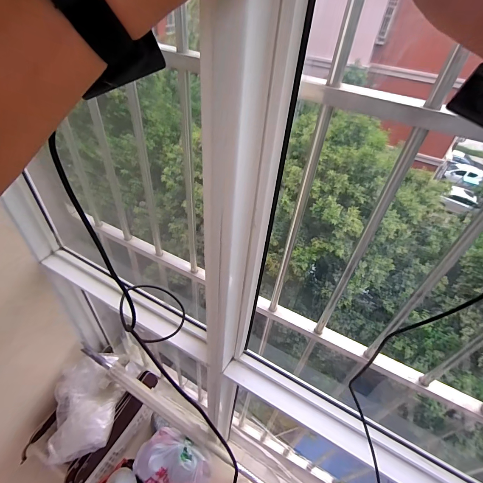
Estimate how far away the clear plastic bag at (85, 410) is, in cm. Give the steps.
Edges: (89, 357), (54, 465)
Real size ≈ 44.1 cm
Size in pixels = √((89 - 54)² + (465 - 357)²) = 114 px
Focal length ≈ 280 px
Distance = focal length × real size / size in pixels = 280 × 44.1 / 114 = 108.3 cm
